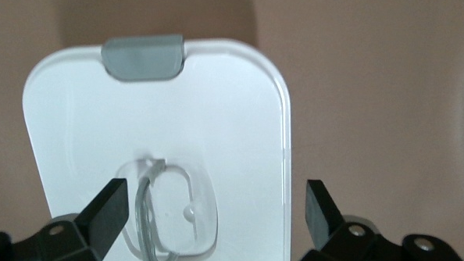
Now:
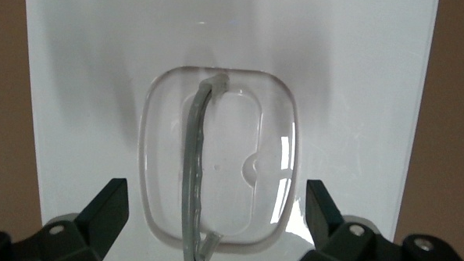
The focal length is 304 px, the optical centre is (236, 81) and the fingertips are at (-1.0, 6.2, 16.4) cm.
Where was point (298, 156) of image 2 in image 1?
[216, 204]
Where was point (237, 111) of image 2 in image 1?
[174, 182]
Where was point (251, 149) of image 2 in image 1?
[187, 202]
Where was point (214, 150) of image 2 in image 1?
[162, 205]
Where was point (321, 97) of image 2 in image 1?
[223, 169]
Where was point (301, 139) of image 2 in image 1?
[216, 194]
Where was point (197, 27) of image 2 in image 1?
[137, 138]
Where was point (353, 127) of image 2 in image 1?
[247, 185]
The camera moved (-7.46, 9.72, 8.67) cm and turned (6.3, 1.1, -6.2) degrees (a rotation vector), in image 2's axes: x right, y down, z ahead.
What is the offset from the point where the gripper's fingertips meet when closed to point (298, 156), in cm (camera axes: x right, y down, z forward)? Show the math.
Match in image 1: (216, 204)
Lens distortion: small
Without the rotation = (216, 204) rotated by (-6.3, -1.1, 6.2) degrees = (193, 242)
Disparity in x = 193 - 298 = -105 px
Pixels from centre = 193 - 236 = -43 px
Depth = (focal length × move right - pixels from centre × move ahead) / disparity = (304 × (-7.46) - (-43) × 8.67) / (-105) = (-2267.84 - (-372.81)) / (-105) = -1895.03 / (-105) = 18.0 cm
Right of the camera = (x - centre x) × depth / focal length = (298 - 236) × 18.0 / 304 = 3.7 cm
Down from the camera = (y - centre y) × depth / focal length = (156 - 81) × 18.0 / 304 = 4.4 cm
Offset = (right, down, depth) - fingertips = (3.7, 4.4, 18.0) - (-1.0, 6.2, 16.4) = (4.7, -1.8, 1.6) cm
Between the fingers? no
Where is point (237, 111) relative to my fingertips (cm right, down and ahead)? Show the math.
Match in image 1: (174, 182)
Lens distortion: small
Without the rotation = (174, 182) rotated by (-6.3, -1.1, 6.2) degrees = (152, 213)
Disparity in y = 213 - 111 = 102 px
Pixels from centre = 213 - 81 = 132 px
Depth = (focal length × move down - pixels from centre × move ahead) / disparity = (304 × 9.72 - 132 × 8.67) / 102 = (2954.88 - 1144.44) / 102 = 1810.44 / 102 = 17.7 cm
Right of the camera = (x - centre x) × depth / focal length = (237 - 236) × 17.7 / 304 = 0.1 cm
Down from the camera = (y - centre y) × depth / focal length = (111 - 81) × 17.7 / 304 = 1.7 cm
Offset = (right, down, depth) - fingertips = (0.1, 1.7, 17.7) - (-1.0, 6.2, 16.4) = (1.1, -4.5, 1.3) cm
Between the fingers? no
